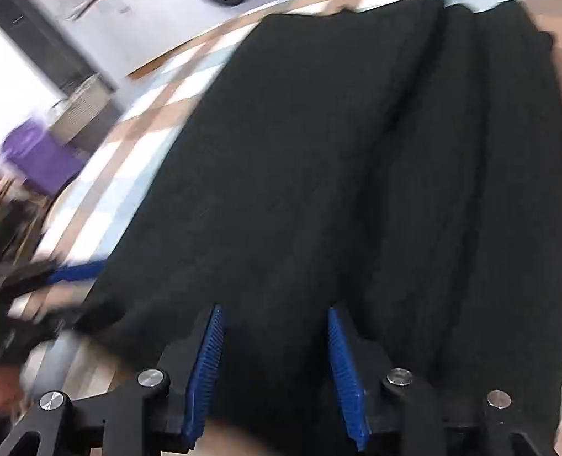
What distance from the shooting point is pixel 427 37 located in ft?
0.64

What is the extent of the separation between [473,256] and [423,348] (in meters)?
0.04

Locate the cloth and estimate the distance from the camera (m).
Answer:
[369,182], 0.164 m

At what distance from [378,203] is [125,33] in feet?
11.21

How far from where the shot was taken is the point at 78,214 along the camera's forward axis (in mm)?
376

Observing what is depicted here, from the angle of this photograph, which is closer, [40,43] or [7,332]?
[7,332]

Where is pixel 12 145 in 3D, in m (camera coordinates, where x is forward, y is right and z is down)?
(1.391, -1.480, -0.457)

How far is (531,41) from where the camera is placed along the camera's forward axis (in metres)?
0.16

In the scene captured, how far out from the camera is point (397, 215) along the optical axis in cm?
15.0

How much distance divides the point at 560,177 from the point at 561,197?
0.44 inches

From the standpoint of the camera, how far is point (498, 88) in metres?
0.16

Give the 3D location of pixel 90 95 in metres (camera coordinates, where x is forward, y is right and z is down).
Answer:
(1.451, -0.983, -0.686)

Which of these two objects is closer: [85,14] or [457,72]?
[457,72]

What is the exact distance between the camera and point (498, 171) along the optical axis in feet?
0.46

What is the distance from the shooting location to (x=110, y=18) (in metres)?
2.47

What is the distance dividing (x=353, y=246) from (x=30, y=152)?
6.371 ft

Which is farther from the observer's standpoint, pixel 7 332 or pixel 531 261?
pixel 7 332

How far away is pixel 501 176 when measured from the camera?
137 millimetres
